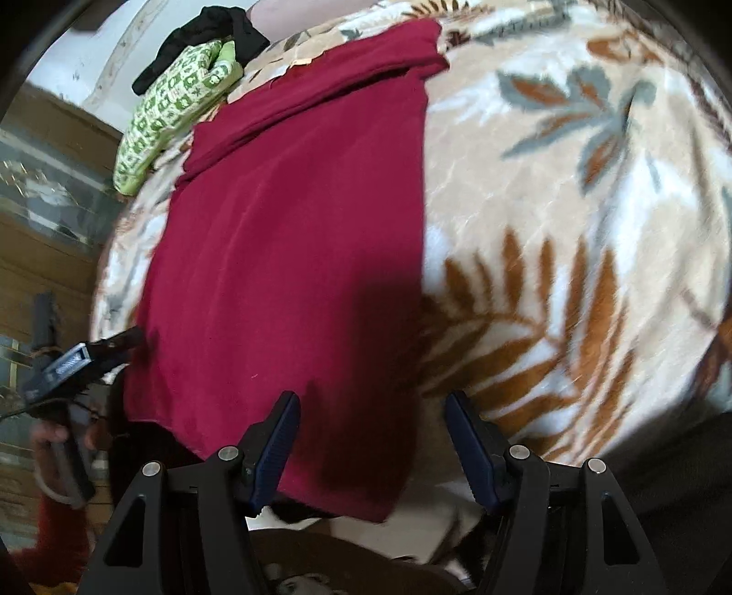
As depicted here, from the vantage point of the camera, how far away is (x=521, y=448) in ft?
0.233

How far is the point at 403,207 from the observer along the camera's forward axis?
13.5 centimetres

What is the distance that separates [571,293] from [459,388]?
0.064 meters

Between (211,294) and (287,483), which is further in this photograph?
(211,294)

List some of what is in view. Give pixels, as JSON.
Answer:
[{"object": "wooden glass-fronted cabinet", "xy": [41, 182]}, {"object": "black cloth", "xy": [206, 32]}, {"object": "green patterned folded cloth", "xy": [174, 105]}]

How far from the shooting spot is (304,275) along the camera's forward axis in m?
0.147

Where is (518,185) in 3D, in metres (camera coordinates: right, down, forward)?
(0.076, -0.070, 0.115)

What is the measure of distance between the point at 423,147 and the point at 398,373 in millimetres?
131

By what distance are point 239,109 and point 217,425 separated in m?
0.413

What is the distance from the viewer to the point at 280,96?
0.825ft

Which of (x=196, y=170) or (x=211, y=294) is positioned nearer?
(x=211, y=294)

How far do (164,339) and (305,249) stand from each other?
19.8 centimetres

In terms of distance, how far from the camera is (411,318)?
0.410 feet

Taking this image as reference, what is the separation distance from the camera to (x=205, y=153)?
274mm

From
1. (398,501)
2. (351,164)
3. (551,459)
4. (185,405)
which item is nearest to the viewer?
(551,459)

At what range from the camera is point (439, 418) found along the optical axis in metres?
0.117

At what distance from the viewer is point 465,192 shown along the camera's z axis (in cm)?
12.8

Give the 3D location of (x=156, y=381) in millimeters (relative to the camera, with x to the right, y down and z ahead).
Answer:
(-215, 58, 225)
